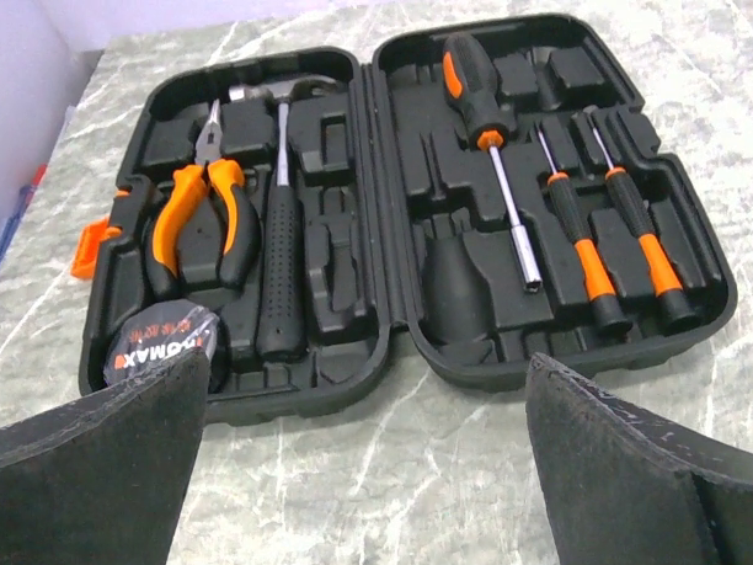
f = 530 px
How far do I shift left or right to line up with the black tool case seen at 410,261? Measure in millimetres.
Right: 16 mm

How far does the camera sit from the black tool case seen at 410,261?
[a] 179 mm
[b] 366 mm
[c] 256 mm
c

